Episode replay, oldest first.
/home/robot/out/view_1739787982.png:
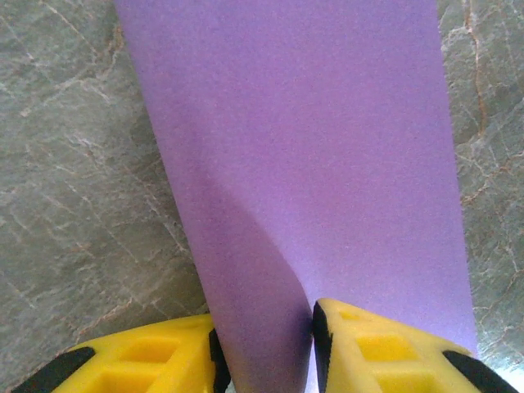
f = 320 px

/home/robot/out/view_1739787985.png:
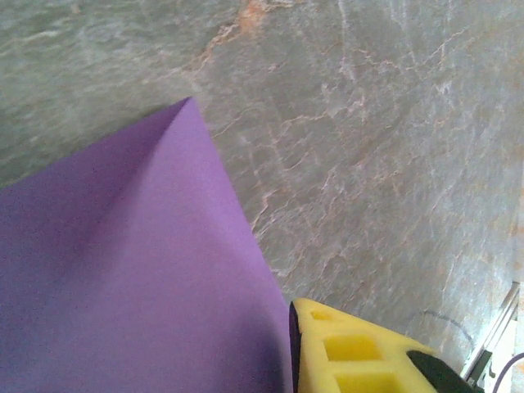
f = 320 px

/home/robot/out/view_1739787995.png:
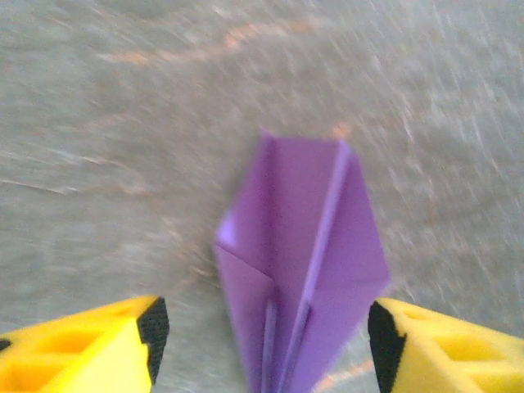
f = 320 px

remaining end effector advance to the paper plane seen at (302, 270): 3.5 inches
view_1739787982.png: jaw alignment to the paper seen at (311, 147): Right 0.5 inches, then up 1.8 inches
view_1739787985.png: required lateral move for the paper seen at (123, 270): Left
